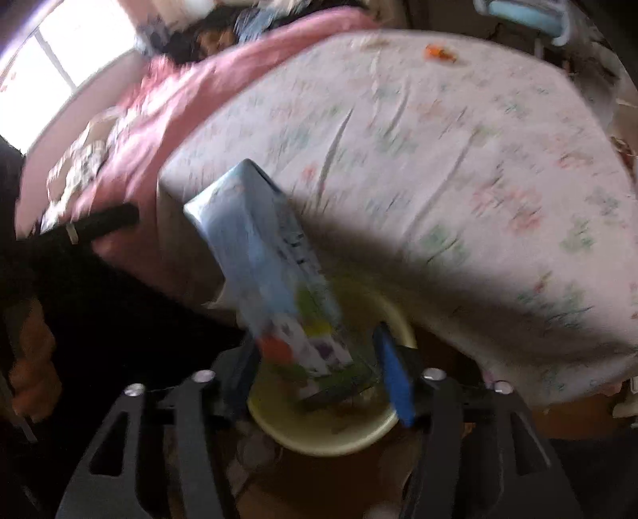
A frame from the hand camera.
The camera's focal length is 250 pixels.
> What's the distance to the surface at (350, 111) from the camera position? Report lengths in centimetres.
18.0
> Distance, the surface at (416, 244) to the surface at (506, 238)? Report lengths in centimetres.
4.6
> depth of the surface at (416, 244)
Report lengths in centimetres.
10.8
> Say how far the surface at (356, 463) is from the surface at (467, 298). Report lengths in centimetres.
43.3
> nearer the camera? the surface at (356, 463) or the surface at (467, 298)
surface at (467, 298)
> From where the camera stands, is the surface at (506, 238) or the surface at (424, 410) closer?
surface at (424, 410)
